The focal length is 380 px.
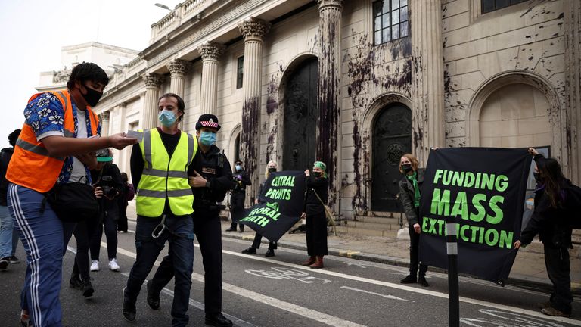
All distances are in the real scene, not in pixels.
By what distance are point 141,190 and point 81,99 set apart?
37.1 inches

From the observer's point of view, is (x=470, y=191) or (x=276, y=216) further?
(x=276, y=216)

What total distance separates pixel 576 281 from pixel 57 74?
58.9 m

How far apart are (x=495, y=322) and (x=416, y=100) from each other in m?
7.63

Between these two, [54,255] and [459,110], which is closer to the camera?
[54,255]

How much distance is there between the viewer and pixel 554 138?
891cm

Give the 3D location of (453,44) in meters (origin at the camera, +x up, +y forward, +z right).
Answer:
(3.42, 10.88, 4.68)

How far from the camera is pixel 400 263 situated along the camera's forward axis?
7.34m

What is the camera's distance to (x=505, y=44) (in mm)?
9812

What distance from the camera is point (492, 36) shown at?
1008 centimetres

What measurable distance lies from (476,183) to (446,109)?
19.5 feet

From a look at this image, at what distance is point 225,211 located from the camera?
57.7ft

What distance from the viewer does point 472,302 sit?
4906 millimetres

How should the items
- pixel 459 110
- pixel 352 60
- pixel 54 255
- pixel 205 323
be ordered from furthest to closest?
pixel 352 60 > pixel 459 110 > pixel 205 323 > pixel 54 255

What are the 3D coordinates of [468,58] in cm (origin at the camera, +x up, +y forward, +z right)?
(290, 1050, 494)

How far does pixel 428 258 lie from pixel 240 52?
15.9 metres

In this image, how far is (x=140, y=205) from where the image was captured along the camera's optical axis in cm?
337

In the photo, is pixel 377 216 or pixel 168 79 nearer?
pixel 377 216

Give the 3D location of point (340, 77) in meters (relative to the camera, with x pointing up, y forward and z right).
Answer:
(3.02, 13.33, 1.77)

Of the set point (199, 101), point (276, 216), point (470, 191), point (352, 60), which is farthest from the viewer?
point (199, 101)

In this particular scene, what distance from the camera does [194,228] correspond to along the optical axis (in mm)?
3762

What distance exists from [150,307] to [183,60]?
2037 centimetres

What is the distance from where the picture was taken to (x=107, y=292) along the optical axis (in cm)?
487
